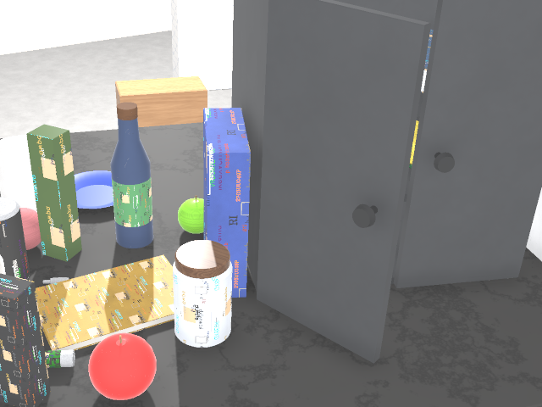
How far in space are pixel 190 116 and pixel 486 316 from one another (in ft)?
5.17

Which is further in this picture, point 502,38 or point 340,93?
point 502,38

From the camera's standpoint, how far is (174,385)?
0.88 metres

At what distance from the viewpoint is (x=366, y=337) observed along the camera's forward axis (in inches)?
36.06

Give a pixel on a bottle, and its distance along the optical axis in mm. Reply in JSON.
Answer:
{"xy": [131, 182], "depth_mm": 1080}

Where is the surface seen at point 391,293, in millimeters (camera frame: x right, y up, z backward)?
(180, -134, -1063)

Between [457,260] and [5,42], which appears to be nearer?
[457,260]

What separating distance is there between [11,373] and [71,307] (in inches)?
7.16

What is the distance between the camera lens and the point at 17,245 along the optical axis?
3.306 ft

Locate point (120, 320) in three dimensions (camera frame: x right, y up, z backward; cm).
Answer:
(-20.3, -15.9, -96.4)

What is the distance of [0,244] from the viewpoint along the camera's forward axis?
3.243 ft

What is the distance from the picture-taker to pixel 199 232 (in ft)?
3.84

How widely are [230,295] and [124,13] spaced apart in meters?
3.77

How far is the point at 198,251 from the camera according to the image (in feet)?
2.99

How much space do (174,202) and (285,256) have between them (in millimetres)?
375

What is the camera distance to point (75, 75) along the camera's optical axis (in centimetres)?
381.1

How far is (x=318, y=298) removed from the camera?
94.8cm

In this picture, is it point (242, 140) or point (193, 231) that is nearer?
point (242, 140)

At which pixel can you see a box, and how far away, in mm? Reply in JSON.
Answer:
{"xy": [227, 187], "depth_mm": 946}
